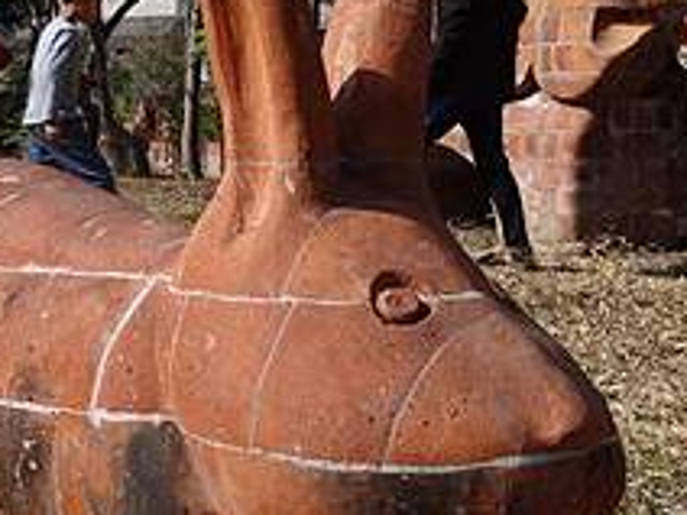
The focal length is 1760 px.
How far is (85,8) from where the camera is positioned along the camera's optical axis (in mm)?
7329

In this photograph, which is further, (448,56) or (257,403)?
(448,56)

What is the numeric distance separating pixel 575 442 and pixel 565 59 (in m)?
6.00

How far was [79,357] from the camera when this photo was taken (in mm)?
2883

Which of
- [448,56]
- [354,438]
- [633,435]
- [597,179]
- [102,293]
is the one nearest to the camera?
[354,438]

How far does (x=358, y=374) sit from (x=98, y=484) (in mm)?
575

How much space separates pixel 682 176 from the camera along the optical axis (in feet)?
28.3

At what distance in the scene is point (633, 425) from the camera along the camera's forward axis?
4997 millimetres

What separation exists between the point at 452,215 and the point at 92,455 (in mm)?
6248

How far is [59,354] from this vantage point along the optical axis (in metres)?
2.93

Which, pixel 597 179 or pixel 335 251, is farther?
pixel 597 179

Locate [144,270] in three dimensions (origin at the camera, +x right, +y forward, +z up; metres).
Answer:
(-0.33, 2.94, -0.02)

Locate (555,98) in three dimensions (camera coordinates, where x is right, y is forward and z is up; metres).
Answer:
(1.00, 8.31, 0.75)

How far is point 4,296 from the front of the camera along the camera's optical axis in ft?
10.3

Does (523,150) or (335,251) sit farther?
(523,150)

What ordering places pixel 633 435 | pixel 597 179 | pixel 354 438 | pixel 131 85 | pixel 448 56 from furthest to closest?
pixel 131 85 → pixel 597 179 → pixel 448 56 → pixel 633 435 → pixel 354 438

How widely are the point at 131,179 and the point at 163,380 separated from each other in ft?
52.1

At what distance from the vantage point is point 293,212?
8.49 feet

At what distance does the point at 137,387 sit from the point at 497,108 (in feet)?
15.1

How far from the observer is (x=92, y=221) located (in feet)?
10.5

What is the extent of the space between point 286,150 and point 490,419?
532mm

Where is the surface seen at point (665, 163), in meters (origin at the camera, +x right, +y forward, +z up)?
(1.57, 8.55, 0.46)

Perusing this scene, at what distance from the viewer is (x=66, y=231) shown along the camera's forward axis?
3.18 metres
